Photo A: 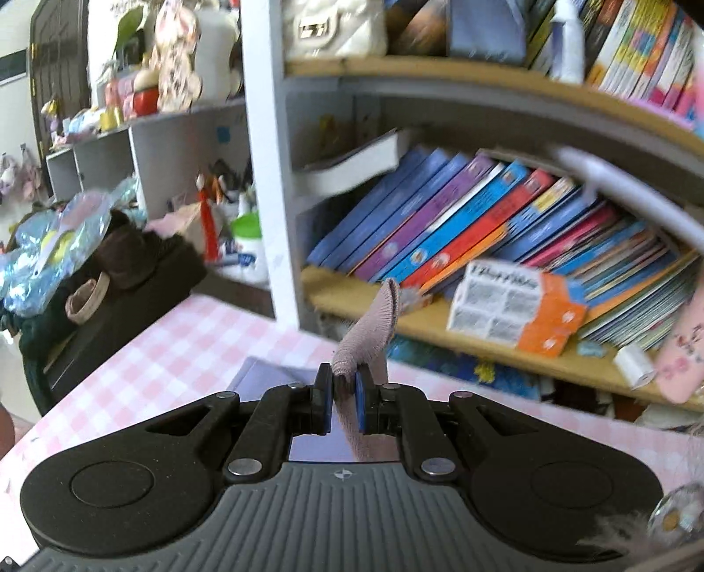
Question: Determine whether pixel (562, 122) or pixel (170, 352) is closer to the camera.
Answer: pixel (562, 122)

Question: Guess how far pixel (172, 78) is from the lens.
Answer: about 32.3 cm

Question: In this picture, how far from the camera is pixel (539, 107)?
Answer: about 27.6 cm

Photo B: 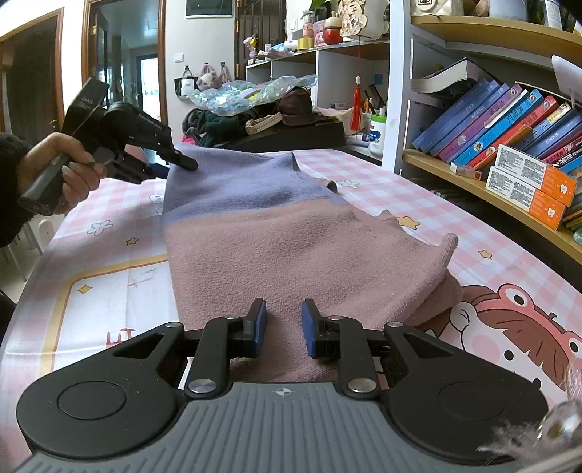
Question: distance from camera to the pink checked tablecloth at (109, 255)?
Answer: about 24.6 cm

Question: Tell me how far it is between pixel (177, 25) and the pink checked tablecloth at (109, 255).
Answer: about 274.9 cm

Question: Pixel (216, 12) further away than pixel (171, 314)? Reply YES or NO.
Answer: YES

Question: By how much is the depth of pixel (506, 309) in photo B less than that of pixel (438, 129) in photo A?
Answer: 20.3 cm

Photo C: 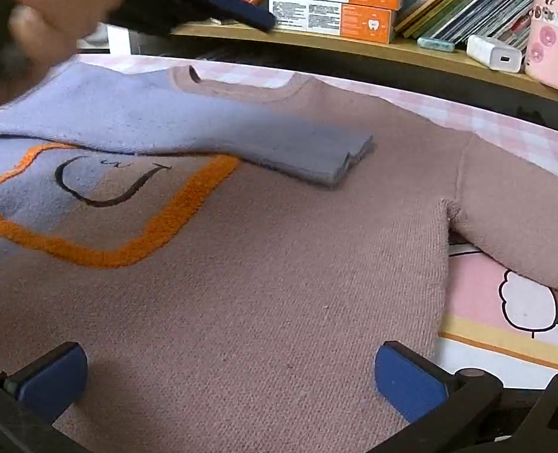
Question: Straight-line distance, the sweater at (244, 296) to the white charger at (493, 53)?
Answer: about 39.0 cm

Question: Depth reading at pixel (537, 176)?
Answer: about 28.4 cm

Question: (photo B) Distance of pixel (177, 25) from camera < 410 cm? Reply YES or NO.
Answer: YES

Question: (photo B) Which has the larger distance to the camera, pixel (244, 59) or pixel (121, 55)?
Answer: pixel (121, 55)

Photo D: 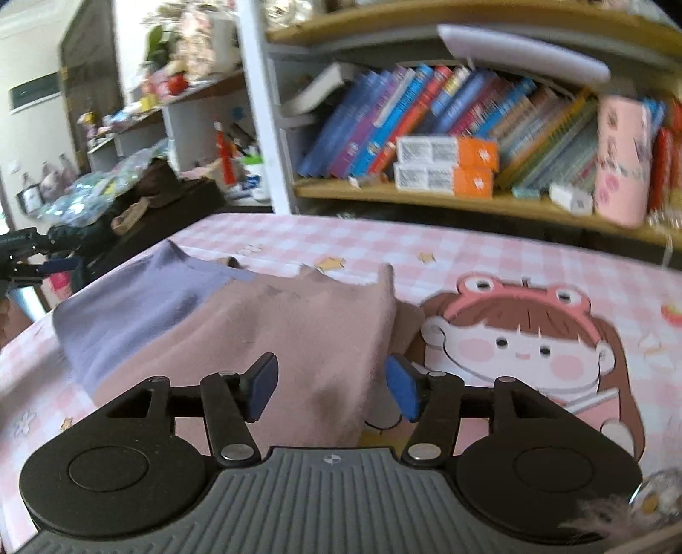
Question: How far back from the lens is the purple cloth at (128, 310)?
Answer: about 30.5 cm

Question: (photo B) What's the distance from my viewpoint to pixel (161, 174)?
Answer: about 34.0 cm

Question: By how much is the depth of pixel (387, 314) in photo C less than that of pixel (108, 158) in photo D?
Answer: 84.7 cm

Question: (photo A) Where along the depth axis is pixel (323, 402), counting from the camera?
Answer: about 9.4 cm

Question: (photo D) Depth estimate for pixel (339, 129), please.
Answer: about 52.4 cm

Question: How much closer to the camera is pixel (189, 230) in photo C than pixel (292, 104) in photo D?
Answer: 27.2 cm

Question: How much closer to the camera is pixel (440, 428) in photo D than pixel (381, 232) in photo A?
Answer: 35.2 cm

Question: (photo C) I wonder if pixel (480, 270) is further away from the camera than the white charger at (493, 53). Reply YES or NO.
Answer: NO

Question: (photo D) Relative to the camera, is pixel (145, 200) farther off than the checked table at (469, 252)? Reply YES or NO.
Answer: YES

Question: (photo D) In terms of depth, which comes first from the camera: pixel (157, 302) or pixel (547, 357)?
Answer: pixel (547, 357)

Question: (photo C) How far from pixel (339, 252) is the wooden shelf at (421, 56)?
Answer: about 33.0 cm

